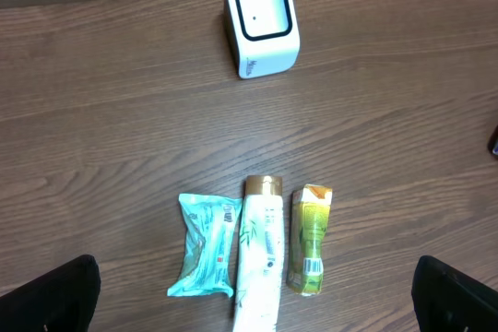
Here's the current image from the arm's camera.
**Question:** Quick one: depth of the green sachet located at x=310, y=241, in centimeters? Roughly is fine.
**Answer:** 36 centimeters

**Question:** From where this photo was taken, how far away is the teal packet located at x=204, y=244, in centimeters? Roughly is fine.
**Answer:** 37 centimeters

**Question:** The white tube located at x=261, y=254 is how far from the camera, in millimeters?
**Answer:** 368 millimeters

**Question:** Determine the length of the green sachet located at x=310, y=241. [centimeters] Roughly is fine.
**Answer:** 13 centimeters

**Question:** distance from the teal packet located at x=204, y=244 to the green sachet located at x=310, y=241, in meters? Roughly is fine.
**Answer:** 0.13 meters

